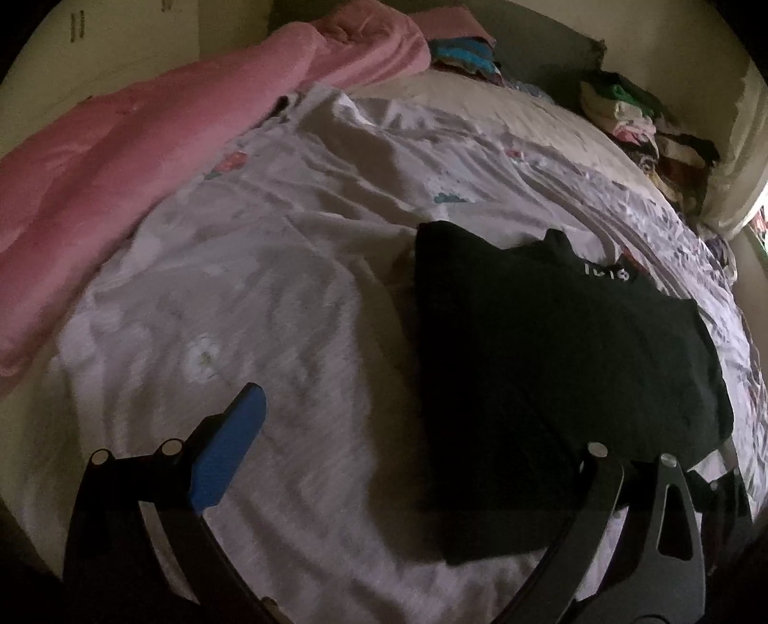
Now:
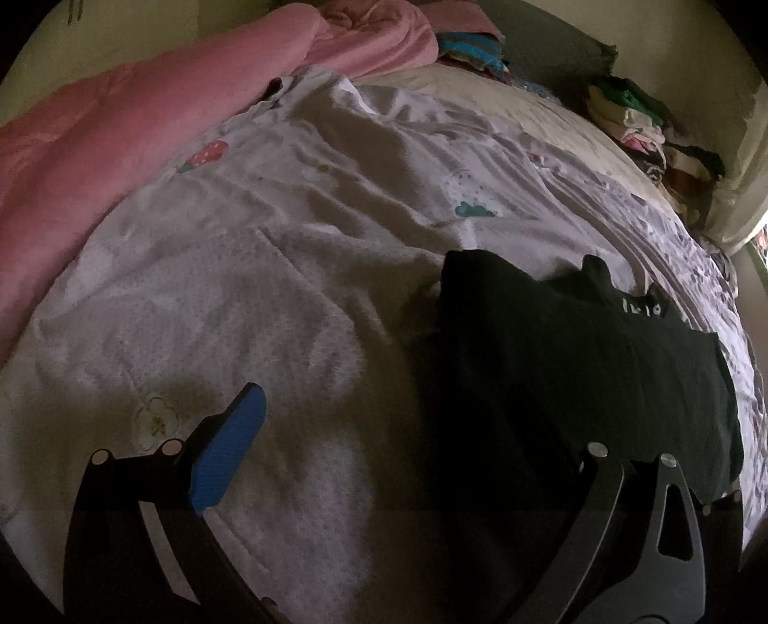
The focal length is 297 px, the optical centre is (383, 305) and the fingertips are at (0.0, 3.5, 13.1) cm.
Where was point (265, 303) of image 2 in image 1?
[290, 266]
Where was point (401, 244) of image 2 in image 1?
[388, 223]
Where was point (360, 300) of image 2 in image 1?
[358, 261]
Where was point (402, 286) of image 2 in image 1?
[389, 251]
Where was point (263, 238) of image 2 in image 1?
[287, 223]
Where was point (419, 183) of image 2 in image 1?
[405, 180]
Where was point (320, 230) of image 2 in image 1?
[330, 215]
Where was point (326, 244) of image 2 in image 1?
[334, 225]
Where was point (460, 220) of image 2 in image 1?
[436, 205]
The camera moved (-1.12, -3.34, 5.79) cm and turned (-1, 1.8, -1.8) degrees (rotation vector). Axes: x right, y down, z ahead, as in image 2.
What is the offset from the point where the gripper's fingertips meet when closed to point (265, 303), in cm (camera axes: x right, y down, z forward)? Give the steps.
In image 1: (290, 266)
Lens distortion: small
Corrected for the turn = (290, 266) rotated by (1, -1.8, 1.8) degrees = (281, 257)
Shift in y = 257 - 303 = -46 px
Pixels from centre = 257 - 305 = -48 px
Depth = (focal length * move down - pixels from centre * move ahead) / shift = (297 * (-3.34) - (-48) * 5.79) / (-46) = (-991.98 - (-277.92)) / (-46) = -714.06 / (-46) = 15.5 cm
Right of the camera ≈ -6.5 cm
Down from the camera ≈ -0.1 cm
Offset = (right, down, depth) - fingertips = (-6.5, -0.1, 15.5) - (0.0, 3.5, 13.1) = (-6.5, -3.6, 2.4) cm
Between the fingers? no
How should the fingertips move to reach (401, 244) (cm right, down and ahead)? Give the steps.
In image 1: (388, 223)
Lens distortion: too large to triangulate
Estimated depth ≈ 18.0 cm
Right of the camera = (x - centre x) * depth / focal length = (401 - 383) * 18.0 / 297 = 1.1 cm
Down from the camera = (y - centre y) * depth / focal length = (244 - 305) * 18.0 / 297 = -3.7 cm
Offset = (right, down, depth) - fingertips = (1.1, -3.7, 18.0) - (0.0, 3.5, 13.1) = (1.1, -7.2, 4.9) cm
Between the fingers? no
